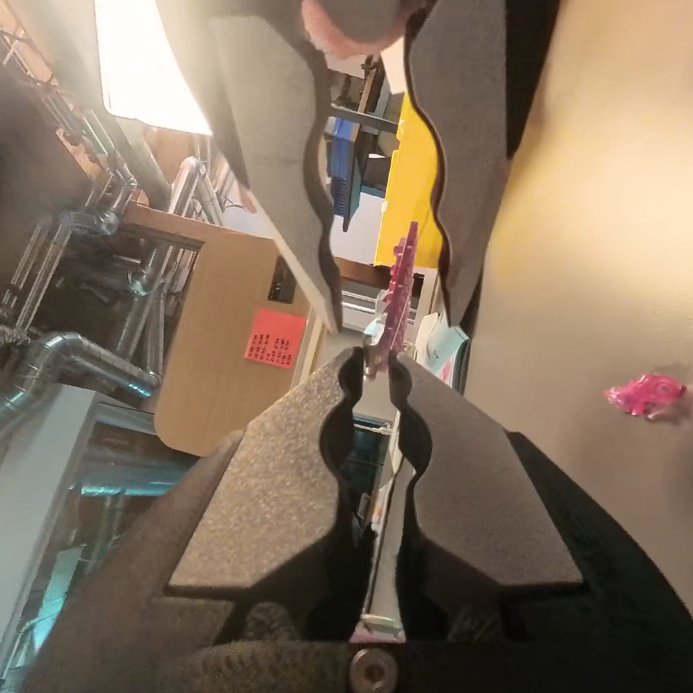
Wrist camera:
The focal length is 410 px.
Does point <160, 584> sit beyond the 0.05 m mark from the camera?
yes
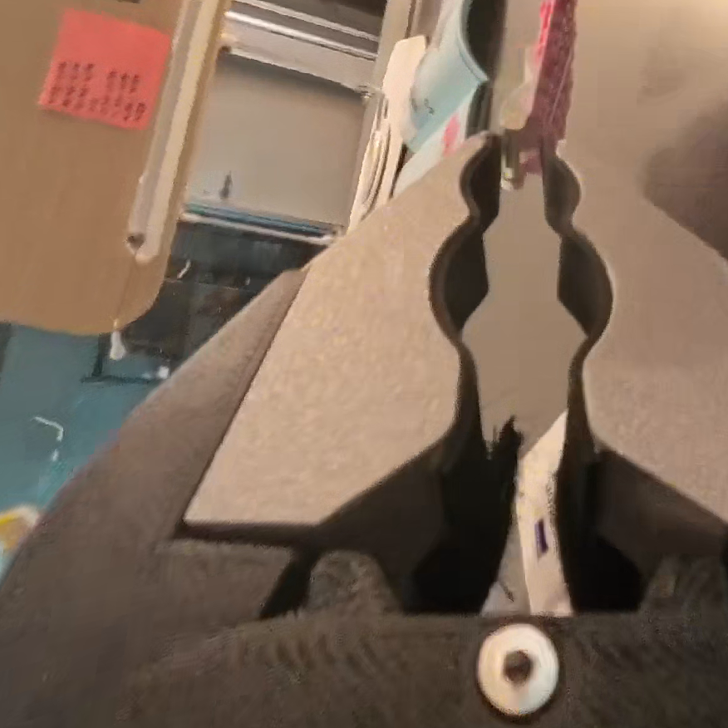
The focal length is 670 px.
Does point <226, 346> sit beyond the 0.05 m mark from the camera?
yes
